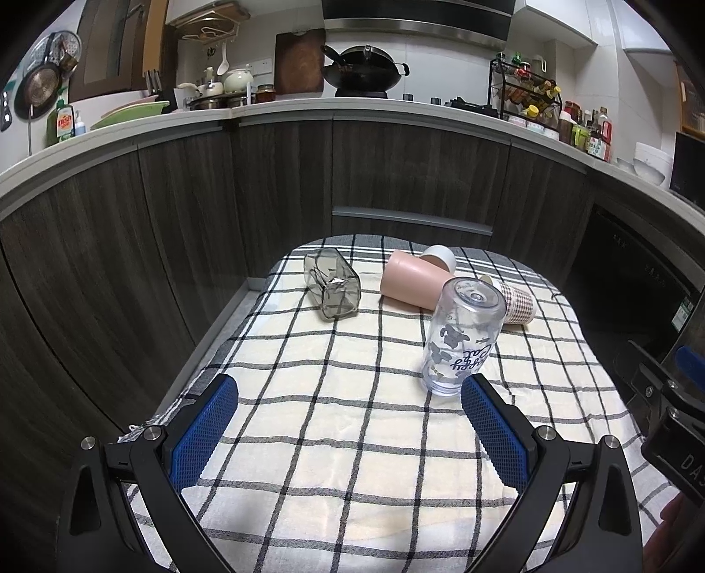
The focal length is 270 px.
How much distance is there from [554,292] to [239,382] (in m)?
0.604

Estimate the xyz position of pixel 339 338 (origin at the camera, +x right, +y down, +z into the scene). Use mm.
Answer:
(-14, 51, 350)

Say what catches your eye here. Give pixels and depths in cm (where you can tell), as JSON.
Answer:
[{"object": "pink cup", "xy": [414, 284], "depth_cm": 37.7}, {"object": "smoky square glass", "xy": [333, 288]}, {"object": "brown-checked paper cup", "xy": [515, 302], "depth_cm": 34.4}, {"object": "small white cup", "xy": [438, 256], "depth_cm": 40.8}, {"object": "checked cloth", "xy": [334, 440], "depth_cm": 23.5}]

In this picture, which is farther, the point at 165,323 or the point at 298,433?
the point at 165,323

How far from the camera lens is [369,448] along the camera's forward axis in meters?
0.231

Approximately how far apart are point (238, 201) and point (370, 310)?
834mm

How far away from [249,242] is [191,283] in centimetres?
36.3

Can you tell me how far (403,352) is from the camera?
0.336 m

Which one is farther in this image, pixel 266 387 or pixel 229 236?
pixel 229 236

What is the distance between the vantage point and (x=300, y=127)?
2.491 feet

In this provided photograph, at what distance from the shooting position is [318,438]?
0.237 m

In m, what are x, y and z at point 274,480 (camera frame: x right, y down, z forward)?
(-0.067, 0.161, 0.195)

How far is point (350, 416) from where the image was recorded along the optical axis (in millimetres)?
259

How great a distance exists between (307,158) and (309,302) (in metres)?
0.646

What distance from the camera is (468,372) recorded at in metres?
0.248

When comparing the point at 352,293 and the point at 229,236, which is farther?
the point at 229,236

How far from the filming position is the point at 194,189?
68.3cm

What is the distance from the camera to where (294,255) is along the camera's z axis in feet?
1.725
